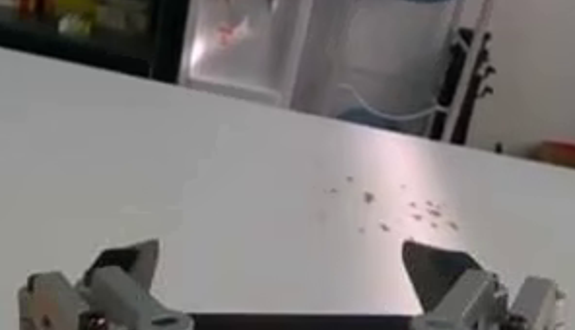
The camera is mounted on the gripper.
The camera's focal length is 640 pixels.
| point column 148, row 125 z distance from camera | 56.2cm |
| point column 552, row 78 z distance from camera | 200.3cm |
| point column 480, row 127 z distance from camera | 208.8cm |
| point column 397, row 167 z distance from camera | 59.4cm |
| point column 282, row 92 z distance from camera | 164.9cm |
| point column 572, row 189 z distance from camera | 63.7cm |
